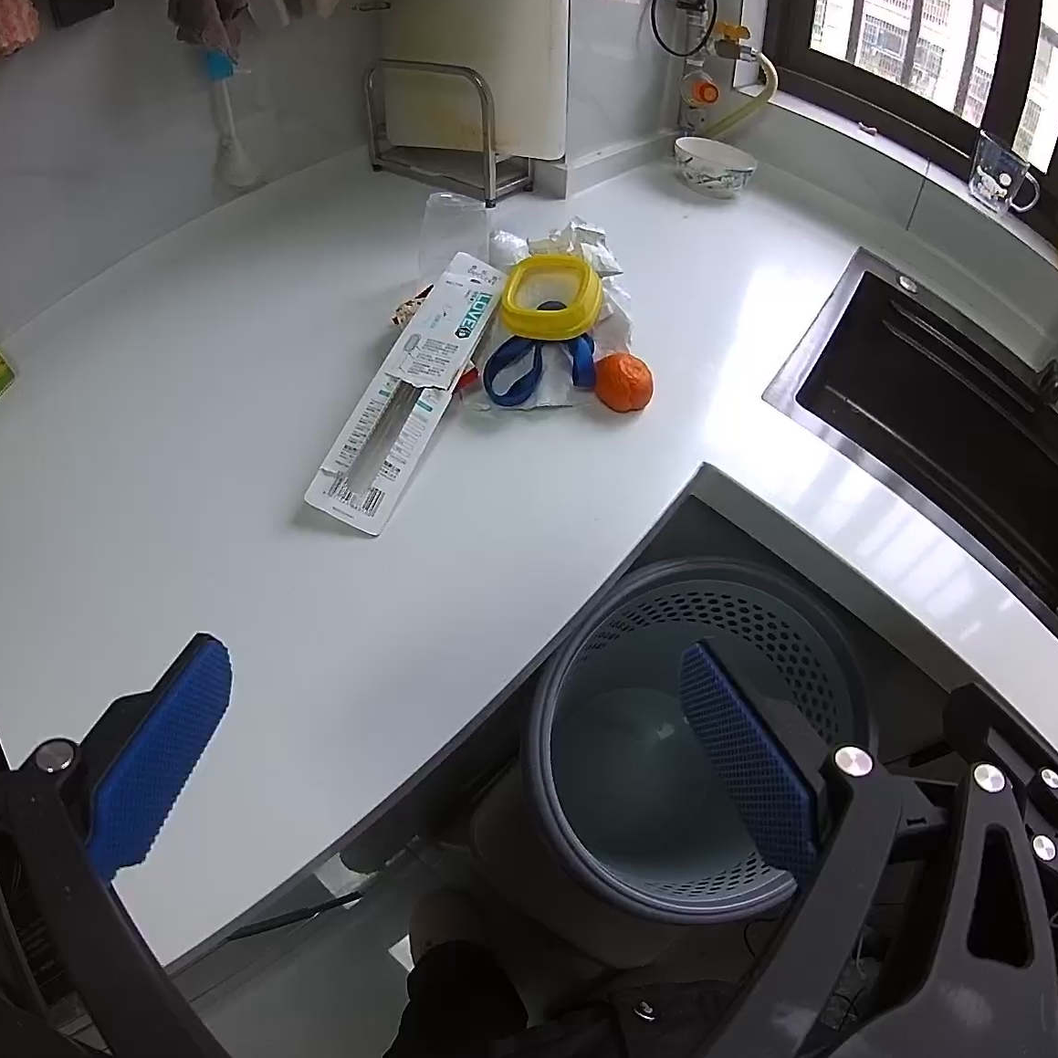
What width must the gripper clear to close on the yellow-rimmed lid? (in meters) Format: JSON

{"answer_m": 0.072}

